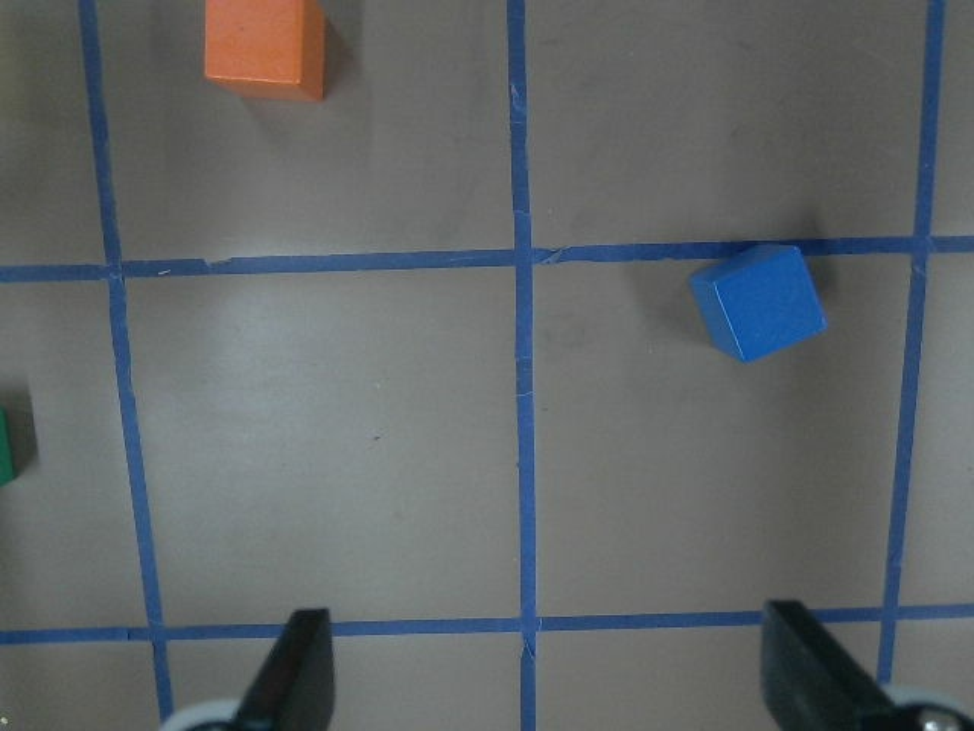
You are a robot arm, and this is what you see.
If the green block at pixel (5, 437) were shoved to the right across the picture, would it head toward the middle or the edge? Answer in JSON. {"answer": "the middle"}
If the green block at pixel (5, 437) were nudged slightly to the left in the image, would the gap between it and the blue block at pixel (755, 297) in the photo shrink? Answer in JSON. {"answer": "no"}
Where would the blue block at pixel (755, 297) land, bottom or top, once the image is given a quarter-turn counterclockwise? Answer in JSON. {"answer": "top"}
